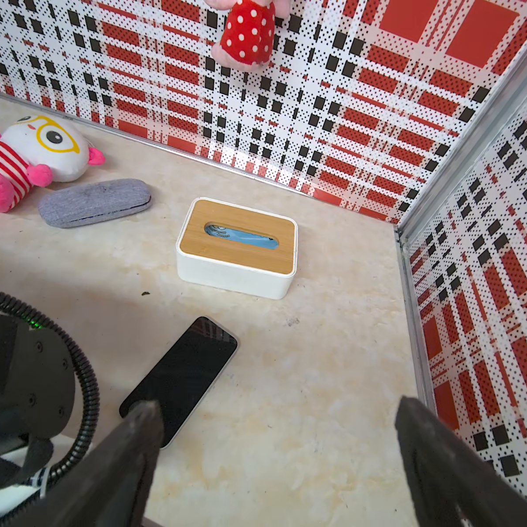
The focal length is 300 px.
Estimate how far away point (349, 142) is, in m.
0.615
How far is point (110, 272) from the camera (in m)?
0.438
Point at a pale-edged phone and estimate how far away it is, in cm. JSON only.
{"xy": [182, 379], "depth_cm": 36.6}
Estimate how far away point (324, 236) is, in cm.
60.5
